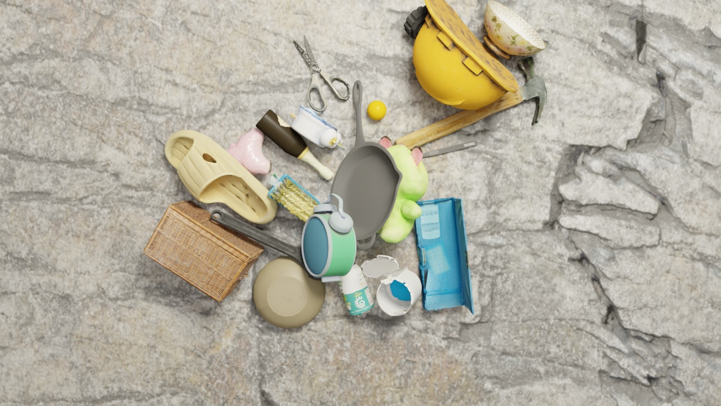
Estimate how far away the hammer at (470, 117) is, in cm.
107.3
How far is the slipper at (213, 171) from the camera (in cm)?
101.8
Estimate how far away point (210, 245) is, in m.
0.97
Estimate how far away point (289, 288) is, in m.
1.04
